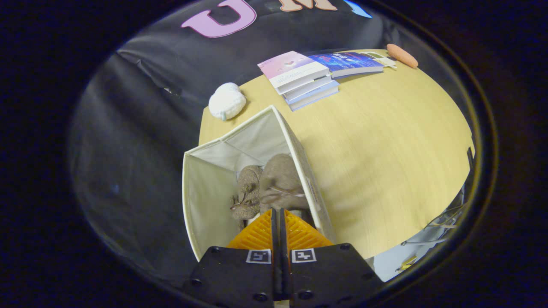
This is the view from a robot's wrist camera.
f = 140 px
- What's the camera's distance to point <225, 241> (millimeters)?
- Approx. 217 millimeters.
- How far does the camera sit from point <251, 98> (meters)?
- Approx. 0.487 meters.
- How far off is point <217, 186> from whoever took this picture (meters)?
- Approx. 0.264 meters.
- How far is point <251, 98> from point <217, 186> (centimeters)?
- Approx. 40.0 centimeters.
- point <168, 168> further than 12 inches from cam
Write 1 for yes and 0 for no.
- 1
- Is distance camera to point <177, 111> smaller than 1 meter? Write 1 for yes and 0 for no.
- 1
